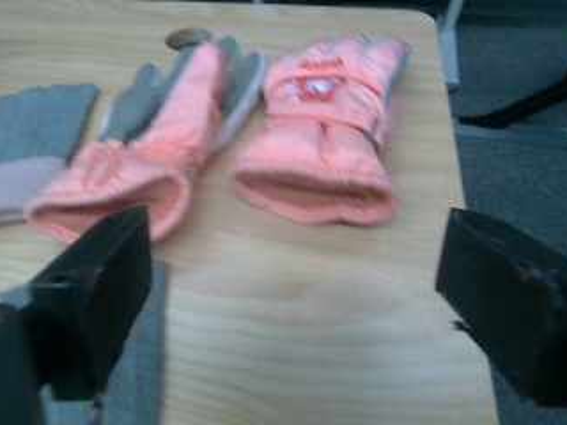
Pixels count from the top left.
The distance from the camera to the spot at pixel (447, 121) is 31.3 cm.
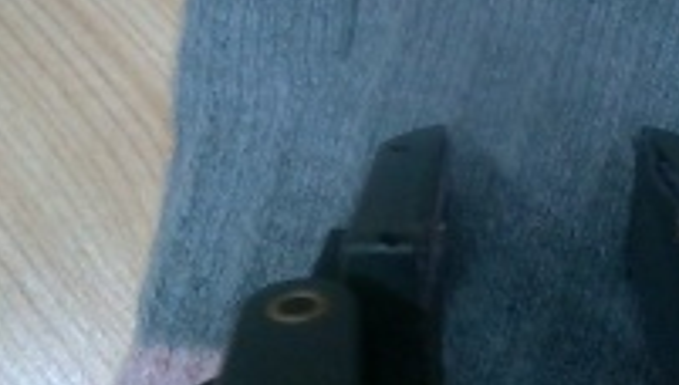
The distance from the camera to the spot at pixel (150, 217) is 12.5 cm.
